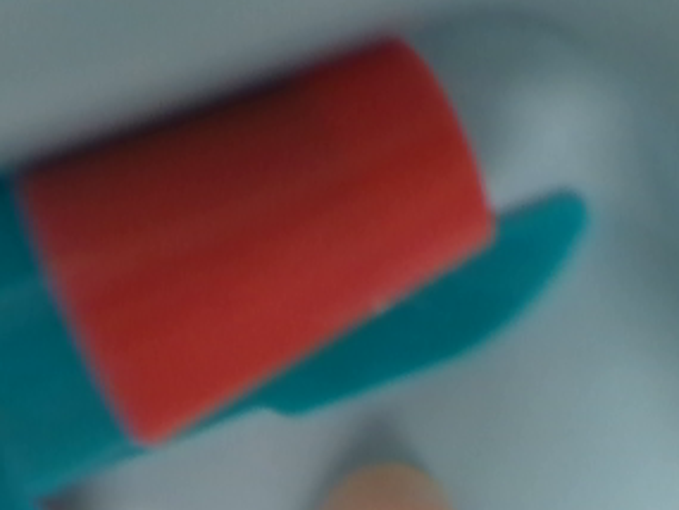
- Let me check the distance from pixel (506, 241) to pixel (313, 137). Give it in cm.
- around 4 cm
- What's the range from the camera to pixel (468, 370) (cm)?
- around 22 cm
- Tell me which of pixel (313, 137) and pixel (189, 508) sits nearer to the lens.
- pixel (313, 137)
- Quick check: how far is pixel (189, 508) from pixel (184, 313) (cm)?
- around 5 cm
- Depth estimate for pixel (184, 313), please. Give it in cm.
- around 18 cm
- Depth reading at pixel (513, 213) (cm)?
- around 21 cm
